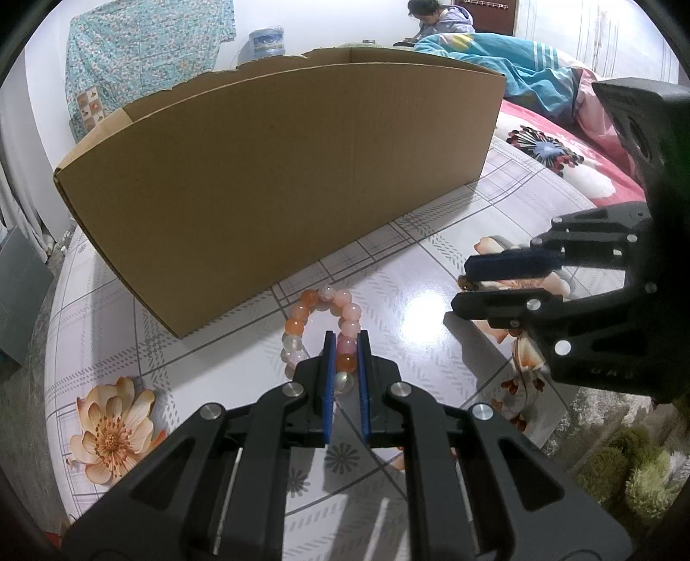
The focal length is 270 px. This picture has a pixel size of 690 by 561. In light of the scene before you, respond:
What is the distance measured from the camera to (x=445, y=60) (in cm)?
18.1

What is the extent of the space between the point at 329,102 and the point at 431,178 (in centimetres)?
11.4

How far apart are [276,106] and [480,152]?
19.6 centimetres

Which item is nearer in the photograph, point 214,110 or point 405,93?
point 214,110

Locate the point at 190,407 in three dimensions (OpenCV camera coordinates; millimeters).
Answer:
(-79, 66, 104)

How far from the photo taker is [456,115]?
0.147 metres

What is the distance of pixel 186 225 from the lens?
0.297 feet

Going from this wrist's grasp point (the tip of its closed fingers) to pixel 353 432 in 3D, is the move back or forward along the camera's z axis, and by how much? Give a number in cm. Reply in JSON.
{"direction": "back", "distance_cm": 2.8}

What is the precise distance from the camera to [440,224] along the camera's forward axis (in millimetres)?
186

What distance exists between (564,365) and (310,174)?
0.426 feet

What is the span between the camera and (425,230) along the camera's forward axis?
0.182 metres

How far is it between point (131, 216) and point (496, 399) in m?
0.177

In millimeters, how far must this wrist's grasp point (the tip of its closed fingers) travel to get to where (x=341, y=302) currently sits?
24

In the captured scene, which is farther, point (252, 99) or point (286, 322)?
point (286, 322)

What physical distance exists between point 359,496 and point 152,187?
0.144m

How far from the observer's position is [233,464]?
5.7 centimetres

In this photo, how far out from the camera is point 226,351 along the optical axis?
0.411 feet

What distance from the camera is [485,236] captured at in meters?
0.179

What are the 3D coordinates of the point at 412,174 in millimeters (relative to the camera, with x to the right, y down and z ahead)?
(43, -68, 164)

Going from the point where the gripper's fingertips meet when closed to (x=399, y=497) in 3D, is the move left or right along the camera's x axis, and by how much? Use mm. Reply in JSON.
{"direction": "right", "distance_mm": 22}

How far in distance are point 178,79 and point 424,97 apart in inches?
80.81

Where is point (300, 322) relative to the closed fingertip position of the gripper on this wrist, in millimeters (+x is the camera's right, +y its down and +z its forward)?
(-24, -11, 5)

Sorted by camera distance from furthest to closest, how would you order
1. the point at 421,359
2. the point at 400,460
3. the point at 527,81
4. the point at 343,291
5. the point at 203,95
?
the point at 527,81, the point at 343,291, the point at 421,359, the point at 400,460, the point at 203,95

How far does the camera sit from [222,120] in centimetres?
7.2

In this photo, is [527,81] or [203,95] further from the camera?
[527,81]

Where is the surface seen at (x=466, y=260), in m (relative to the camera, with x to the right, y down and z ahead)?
(0.080, -0.011, 0.165)

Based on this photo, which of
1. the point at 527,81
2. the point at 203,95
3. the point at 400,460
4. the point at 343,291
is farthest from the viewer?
the point at 527,81
